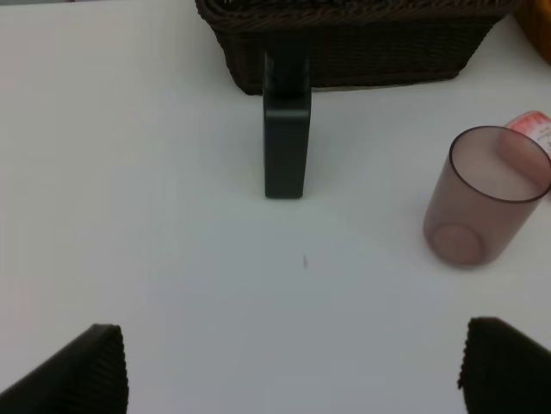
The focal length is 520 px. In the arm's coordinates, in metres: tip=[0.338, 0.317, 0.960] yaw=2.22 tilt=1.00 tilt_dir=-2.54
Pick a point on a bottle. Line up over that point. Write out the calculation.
Bottle: at (287, 139)
Going straight down, the gripper lands: below the picture
Gap right in the picture ≈ 0.015 m
Gap up in the picture ≈ 0.212 m
Picture right, in the arm's axes = (cos(yaw), sin(yaw)) = (cos(2.22), sin(2.22)) = (-0.605, 0.797)
Picture up, in the arm's axes = (-sin(yaw), cos(yaw)) = (-0.797, -0.605)
Move = gap right × picture right + gap up × picture up = 0.015 × (-0.605, 0.797) + 0.212 × (-0.797, -0.605) = (-0.178, -0.116) m
New position = tip + move = (0.338, 0.317) + (-0.178, -0.116) = (0.160, 0.201) m
Distance to move = √((-0.178)² + (-0.116)²) = 0.212 m
Lined up to begin with (within 0.02 m)? 0.212 ≥ 0.02, so no
